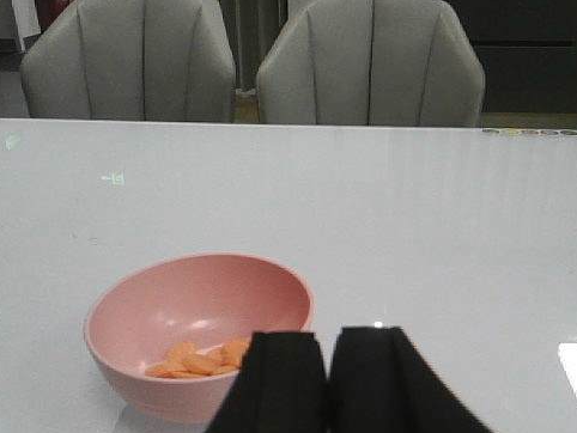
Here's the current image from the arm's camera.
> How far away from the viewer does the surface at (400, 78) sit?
126.1cm.
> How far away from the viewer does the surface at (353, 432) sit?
8.7cm.
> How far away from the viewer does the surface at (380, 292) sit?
47.8cm.
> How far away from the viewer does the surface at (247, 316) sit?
41.2cm.
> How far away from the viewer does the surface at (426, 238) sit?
56.0cm.
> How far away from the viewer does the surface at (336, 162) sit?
75.3cm.
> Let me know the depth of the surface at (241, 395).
9.4cm.
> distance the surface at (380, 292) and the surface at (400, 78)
87.8cm.
